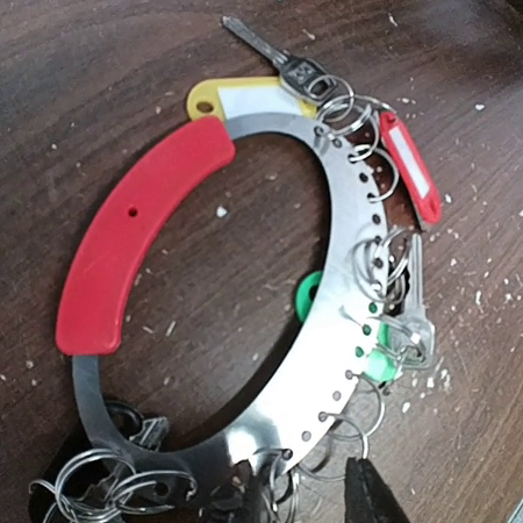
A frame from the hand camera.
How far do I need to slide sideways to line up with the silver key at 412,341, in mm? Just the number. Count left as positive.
-39

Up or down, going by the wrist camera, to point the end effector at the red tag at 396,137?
up

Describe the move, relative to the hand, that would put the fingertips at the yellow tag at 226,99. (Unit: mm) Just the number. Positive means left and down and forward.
[28, -89, 75]

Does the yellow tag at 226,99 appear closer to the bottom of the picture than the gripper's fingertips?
no

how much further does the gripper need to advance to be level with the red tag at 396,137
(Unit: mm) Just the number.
92

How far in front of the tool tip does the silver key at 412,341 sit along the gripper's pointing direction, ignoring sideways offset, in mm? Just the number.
54

